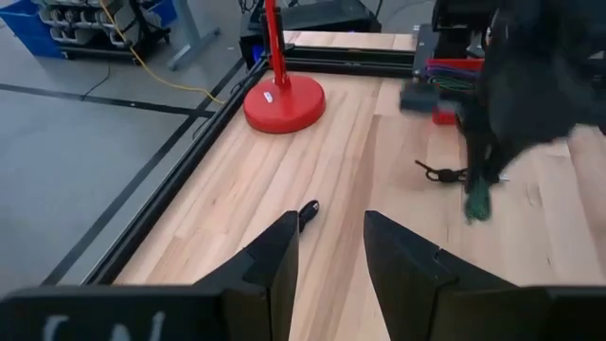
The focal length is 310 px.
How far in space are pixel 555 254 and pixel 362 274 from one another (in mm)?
211

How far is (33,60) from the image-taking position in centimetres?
297.1

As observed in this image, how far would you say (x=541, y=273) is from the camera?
1.046ft

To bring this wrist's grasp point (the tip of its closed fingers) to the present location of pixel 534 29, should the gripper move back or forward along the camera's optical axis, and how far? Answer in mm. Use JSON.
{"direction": "forward", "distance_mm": 100}

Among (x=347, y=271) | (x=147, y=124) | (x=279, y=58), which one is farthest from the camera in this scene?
(x=147, y=124)

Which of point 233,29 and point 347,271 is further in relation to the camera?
point 233,29

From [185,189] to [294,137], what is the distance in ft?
0.617

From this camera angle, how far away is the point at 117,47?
8.610 feet

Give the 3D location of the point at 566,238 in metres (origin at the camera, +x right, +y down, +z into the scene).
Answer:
(0.293, 0.073, 0.341)

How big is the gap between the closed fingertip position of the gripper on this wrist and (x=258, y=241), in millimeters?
37

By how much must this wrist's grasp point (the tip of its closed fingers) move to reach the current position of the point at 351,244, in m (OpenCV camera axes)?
(0.045, 0.066, 0.257)

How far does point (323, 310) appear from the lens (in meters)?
0.320

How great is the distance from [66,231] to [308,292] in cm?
169.6

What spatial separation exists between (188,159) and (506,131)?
419mm

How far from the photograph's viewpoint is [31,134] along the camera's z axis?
6.970ft

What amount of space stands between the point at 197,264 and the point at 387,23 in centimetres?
290.2

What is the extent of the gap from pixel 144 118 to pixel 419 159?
2131 mm

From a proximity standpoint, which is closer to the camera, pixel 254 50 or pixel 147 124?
pixel 254 50

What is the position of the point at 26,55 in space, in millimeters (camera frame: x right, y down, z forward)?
(-2812, -1188, 3057)

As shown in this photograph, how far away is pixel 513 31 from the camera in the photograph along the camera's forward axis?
0.216 m

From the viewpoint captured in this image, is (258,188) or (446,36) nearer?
(258,188)

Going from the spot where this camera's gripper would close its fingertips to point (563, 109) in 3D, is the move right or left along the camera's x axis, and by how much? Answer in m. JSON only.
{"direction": "right", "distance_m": 0.152}

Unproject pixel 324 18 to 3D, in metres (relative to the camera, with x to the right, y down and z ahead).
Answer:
(0.075, -0.618, 1.217)

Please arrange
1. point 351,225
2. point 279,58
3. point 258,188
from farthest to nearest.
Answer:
1. point 279,58
2. point 258,188
3. point 351,225

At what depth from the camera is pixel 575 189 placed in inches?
14.97

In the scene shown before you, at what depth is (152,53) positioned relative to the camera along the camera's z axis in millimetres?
2796

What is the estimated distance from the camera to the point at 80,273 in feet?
4.448
